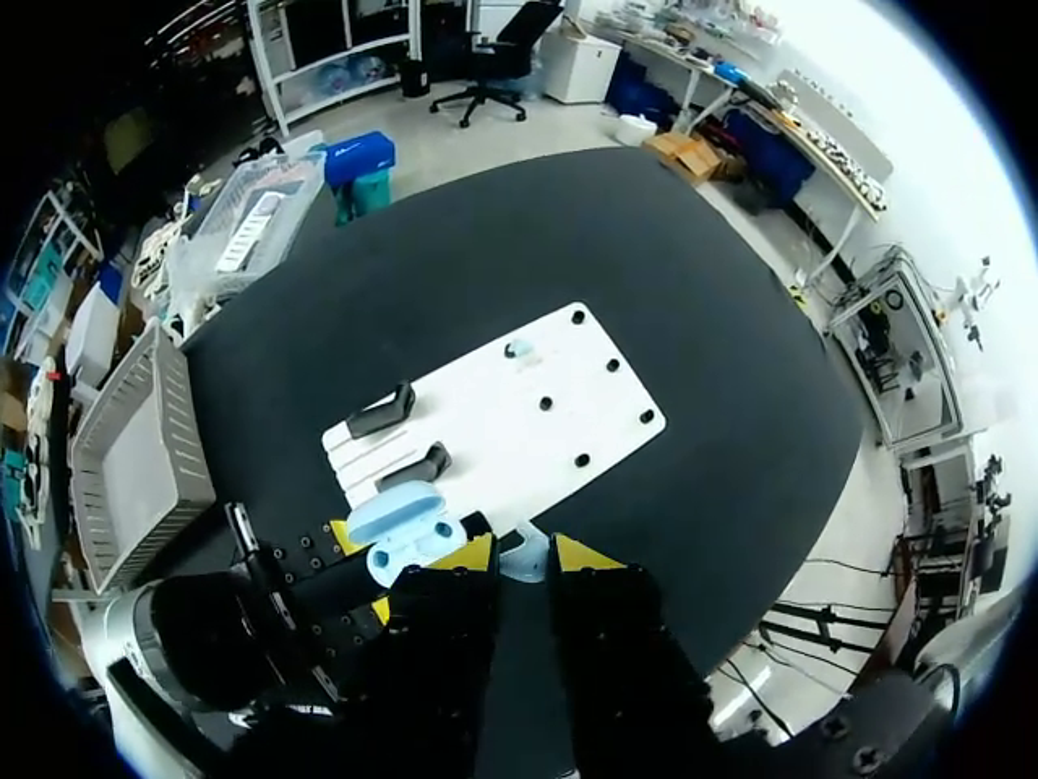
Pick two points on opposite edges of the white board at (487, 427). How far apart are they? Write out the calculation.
Real size ~ 16.0 cm
Edge pixels: (451, 362), (537, 514)
Apparent size = sqrt((537 - 451)**2 + (514 - 362)**2) = 175 px
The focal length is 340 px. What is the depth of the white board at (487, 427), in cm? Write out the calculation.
Distance = focal length * real size / apparent size = 340 * 16.0 / 175 = 31.1 cm
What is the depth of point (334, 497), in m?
0.274
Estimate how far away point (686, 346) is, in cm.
36.3
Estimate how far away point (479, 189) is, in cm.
40.4
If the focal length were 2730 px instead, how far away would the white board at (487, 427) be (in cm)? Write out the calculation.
Distance = focal length * real size / apparent size = 2730 * 16.0 / 175 = 249.6 cm
